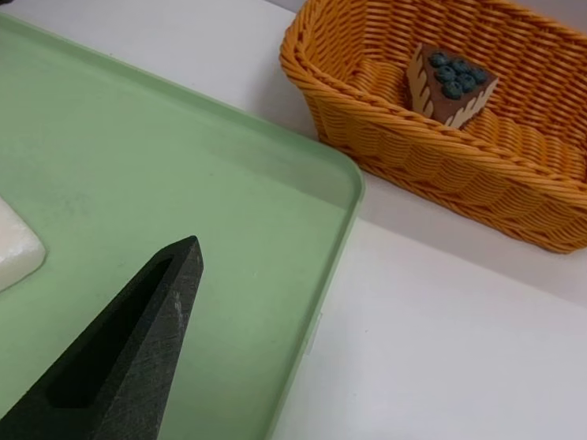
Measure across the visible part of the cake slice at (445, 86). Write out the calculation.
Physical size ≈ 6.8 cm
Edge pixels: (408, 69), (484, 105)
Size in pixels = √((484 - 408)² + (105 - 69)²) = 84 px
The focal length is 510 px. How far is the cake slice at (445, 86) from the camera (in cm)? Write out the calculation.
Depth = focal length · physical size / size in pixels = 510 · 6.8 / 84 = 41.3 cm
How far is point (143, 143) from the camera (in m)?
0.36
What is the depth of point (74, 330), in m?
0.28
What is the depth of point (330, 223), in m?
0.36
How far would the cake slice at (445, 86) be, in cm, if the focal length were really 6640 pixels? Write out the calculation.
Depth = focal length · physical size / size in pixels = 6640 · 6.8 / 84 = 537.5 cm
